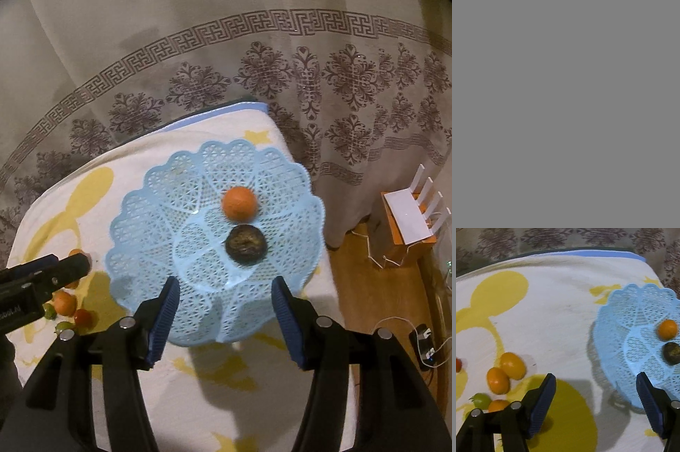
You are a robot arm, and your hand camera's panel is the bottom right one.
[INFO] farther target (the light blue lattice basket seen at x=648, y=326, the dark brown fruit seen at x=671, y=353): The light blue lattice basket
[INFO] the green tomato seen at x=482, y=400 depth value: 189 millimeters
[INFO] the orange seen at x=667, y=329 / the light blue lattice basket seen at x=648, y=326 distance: 40 millimeters
